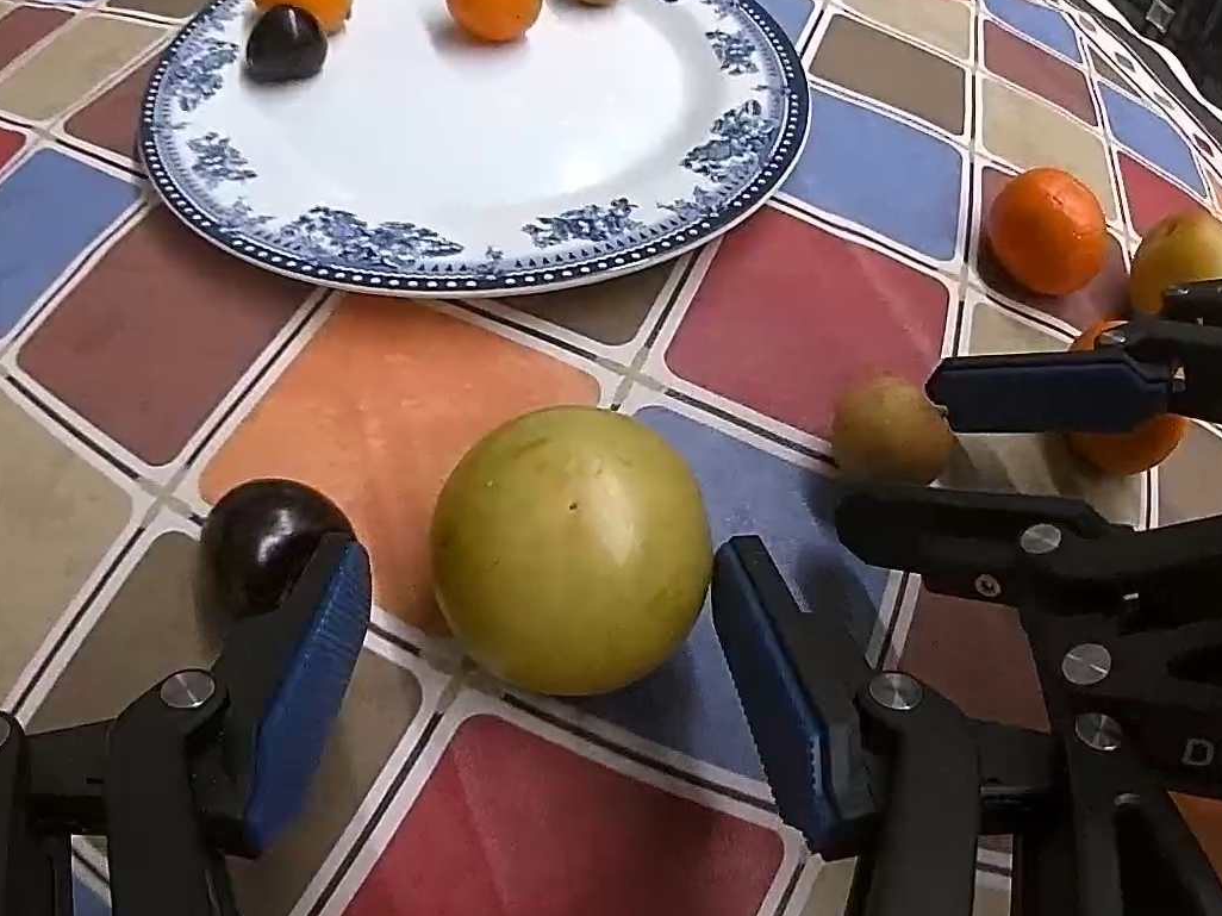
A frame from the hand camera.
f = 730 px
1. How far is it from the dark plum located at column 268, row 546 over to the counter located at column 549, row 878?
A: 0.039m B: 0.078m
B
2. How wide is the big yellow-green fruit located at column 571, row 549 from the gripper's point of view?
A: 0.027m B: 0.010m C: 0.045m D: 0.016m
C
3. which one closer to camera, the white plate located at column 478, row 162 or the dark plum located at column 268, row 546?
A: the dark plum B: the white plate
A
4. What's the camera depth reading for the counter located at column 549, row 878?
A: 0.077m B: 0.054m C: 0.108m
C
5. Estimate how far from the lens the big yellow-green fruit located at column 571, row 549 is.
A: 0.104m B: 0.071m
A
